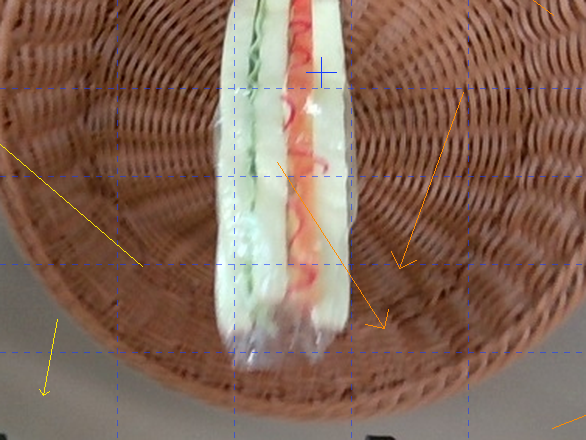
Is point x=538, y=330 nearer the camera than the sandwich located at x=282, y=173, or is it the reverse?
Going with the sandwich located at x=282, y=173.

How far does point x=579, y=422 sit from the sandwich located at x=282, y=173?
It's about 27.2 cm.

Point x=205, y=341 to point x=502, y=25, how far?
~21.7 cm

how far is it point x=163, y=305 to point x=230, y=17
It comes to 16.0 cm.

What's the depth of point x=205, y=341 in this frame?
It's about 33.4 cm away.

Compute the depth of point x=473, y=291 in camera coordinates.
Depth: 31.9 cm.

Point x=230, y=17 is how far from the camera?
That's 26.0 cm.

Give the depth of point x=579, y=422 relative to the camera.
That's 37.8 cm.

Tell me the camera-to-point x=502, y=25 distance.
28.5 cm from the camera.

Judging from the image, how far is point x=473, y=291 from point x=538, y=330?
3.8 cm

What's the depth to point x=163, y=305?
33.4 cm or so.

